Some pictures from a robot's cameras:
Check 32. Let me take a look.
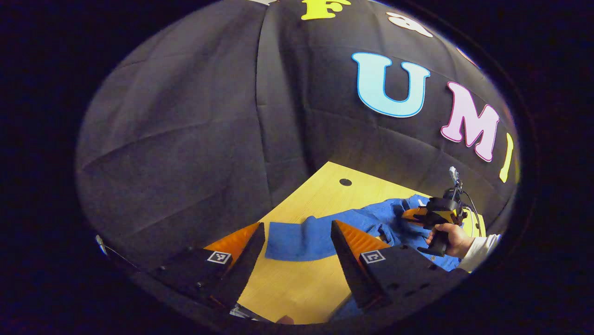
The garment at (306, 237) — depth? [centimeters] Approx. 34.8 cm
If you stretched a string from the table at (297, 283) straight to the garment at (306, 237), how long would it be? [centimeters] Approx. 14.4 cm
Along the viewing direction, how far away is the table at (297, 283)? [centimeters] Approx. 22.5 cm
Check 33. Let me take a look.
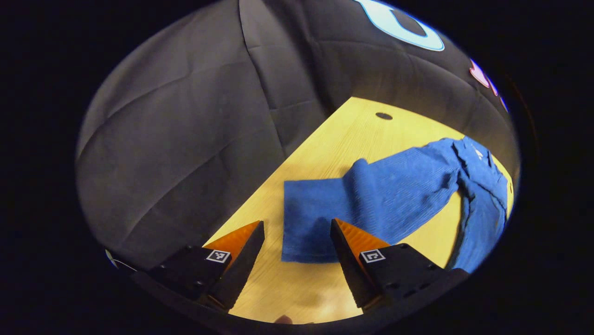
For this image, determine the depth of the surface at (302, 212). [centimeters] Approx. 17.0 cm
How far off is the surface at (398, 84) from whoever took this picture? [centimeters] Approx. 34.9 cm
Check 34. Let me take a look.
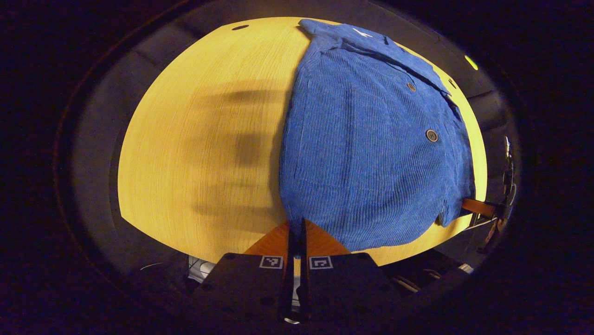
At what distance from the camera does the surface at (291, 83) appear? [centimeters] Approx. 16.8 cm
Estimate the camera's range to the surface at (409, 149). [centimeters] Approx. 16.0 cm
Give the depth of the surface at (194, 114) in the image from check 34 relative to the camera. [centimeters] Approx. 16.2 cm
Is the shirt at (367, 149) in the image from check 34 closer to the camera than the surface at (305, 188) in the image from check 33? Yes
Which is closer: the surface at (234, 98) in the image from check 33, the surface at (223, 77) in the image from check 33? The surface at (223, 77) in the image from check 33
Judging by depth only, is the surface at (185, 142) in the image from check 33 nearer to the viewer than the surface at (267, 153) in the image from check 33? Yes
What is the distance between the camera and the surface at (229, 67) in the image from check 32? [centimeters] Approx. 46.4 cm
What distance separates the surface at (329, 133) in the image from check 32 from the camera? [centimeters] Approx. 70.1 cm
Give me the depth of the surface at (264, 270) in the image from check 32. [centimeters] Approx. 25.3 cm
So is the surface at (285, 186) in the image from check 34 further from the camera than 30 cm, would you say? No
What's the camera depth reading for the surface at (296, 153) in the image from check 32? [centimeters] Approx. 88.9 cm
